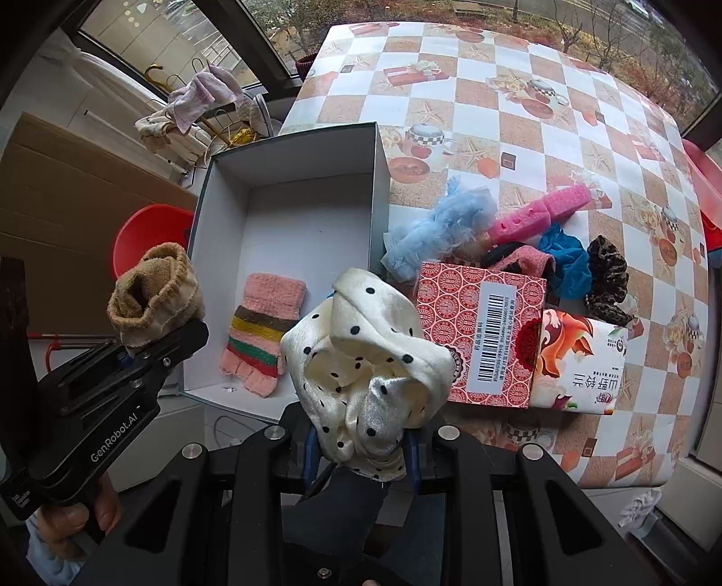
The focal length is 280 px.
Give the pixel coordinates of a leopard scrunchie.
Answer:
[607, 281]

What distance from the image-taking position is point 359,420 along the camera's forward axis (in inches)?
3.13

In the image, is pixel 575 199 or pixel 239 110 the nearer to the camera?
pixel 575 199

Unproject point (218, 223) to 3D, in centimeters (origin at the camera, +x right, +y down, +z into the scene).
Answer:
(-17.8, -10.4, 29.6)

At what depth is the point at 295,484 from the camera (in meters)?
0.07

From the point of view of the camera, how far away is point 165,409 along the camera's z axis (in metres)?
0.81

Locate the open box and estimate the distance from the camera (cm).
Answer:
(289,211), 33.8 cm

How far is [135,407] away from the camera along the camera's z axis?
8.7 centimetres

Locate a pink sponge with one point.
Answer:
[542, 213]

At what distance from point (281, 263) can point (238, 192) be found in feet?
0.40

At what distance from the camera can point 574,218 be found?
0.857 ft

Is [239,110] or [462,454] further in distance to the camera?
[239,110]

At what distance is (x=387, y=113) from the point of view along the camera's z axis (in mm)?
322

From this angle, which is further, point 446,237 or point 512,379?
point 446,237

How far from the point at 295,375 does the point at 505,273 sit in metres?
0.12

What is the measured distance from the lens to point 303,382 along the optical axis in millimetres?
86

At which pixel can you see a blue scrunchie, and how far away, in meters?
[566, 259], 0.208 meters

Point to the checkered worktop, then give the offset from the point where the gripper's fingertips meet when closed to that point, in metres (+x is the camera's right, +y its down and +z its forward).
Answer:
(532, 116), offset (0.242, -0.313, 0.147)

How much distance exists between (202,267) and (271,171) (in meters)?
0.15

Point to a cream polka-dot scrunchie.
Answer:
[368, 360]

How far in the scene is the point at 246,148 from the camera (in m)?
0.26

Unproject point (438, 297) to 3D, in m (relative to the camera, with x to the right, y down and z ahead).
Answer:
(0.041, -0.006, 0.151)

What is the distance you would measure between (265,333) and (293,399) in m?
0.08
